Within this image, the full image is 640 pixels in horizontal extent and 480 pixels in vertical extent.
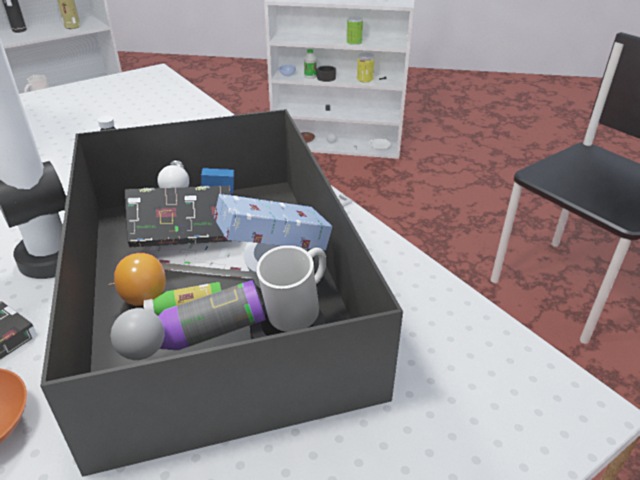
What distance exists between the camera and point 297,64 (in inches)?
111.60

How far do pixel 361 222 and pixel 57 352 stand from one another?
0.620 m

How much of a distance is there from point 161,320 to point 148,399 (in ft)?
0.506

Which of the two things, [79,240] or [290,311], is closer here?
[290,311]

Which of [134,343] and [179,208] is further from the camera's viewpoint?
[179,208]

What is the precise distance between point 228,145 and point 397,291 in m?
0.459

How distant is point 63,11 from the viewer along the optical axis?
84.05 inches

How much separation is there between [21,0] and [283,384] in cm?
215.2

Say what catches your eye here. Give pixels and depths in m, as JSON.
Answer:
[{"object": "block", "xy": [218, 178], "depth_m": 1.017}, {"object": "bottle", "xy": [211, 316], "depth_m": 0.761}]

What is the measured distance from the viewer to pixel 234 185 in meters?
1.184

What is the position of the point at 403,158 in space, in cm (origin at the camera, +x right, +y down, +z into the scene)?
(43.1, -42.1, 288.7)

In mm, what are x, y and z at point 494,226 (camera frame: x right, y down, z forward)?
(751, -58, 2405)

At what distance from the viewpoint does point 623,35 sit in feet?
5.884

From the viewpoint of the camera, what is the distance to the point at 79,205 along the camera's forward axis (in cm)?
92.5

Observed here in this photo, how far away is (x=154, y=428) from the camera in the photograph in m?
0.658

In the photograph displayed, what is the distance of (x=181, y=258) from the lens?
97.7cm

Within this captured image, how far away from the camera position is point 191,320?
75.8 centimetres
